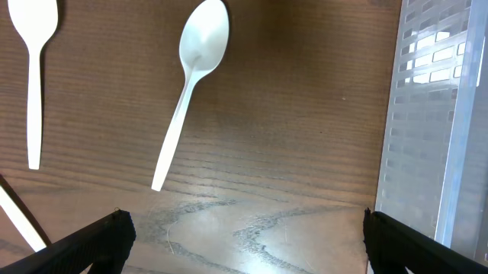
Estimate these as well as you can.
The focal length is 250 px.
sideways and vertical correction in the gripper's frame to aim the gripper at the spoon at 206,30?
Left 0.033 metres and up 0.062 metres
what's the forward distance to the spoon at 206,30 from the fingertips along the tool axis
0.153 metres
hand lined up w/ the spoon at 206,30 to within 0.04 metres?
No
